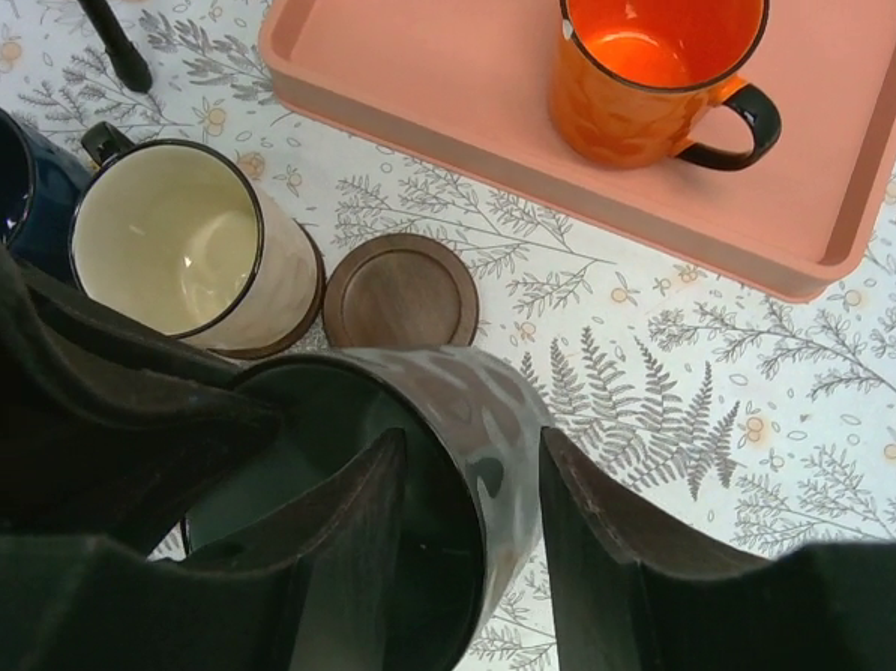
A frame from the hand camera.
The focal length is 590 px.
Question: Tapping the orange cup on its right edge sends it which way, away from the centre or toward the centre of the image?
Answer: Toward the centre.

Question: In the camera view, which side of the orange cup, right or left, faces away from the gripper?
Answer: Right.

